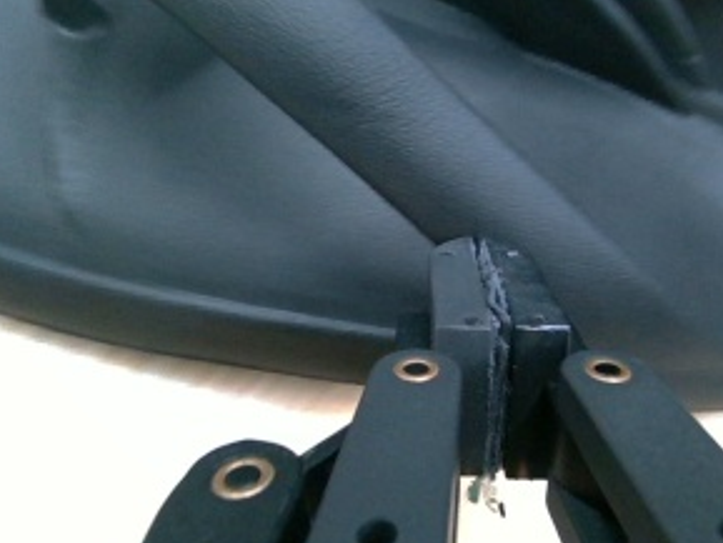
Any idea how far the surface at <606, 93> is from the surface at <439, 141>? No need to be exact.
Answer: Approximately 128 mm.
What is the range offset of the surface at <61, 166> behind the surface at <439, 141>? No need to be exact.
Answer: Approximately 39 mm.
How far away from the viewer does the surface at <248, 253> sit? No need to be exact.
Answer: The surface at <248, 253> sits about 129 mm away.
